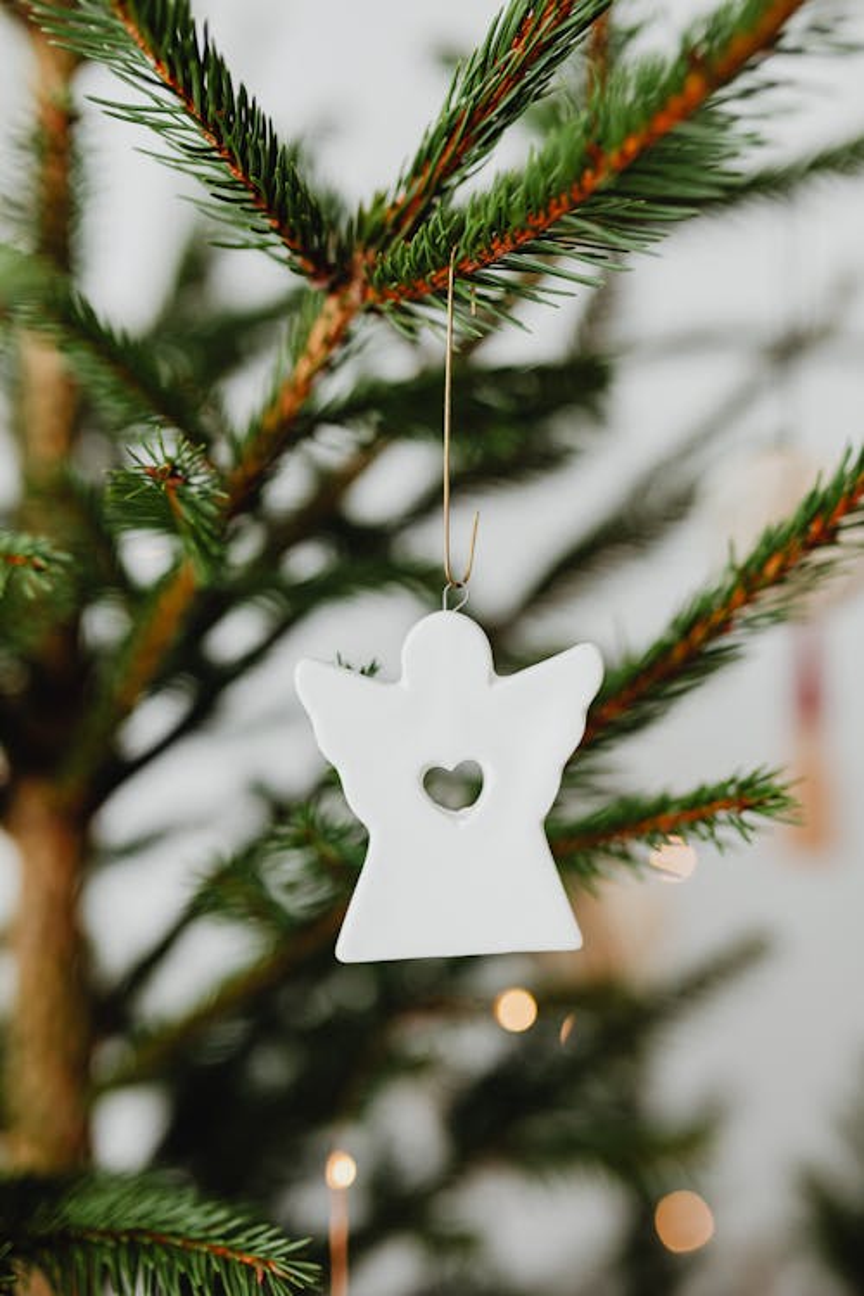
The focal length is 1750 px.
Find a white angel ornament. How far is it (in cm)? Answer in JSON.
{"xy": [431, 840], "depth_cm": 32.0}
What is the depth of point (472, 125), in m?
0.271
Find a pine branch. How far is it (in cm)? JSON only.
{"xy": [184, 576], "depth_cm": 34.3}
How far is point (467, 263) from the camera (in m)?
0.282
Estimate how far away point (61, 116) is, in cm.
35.8
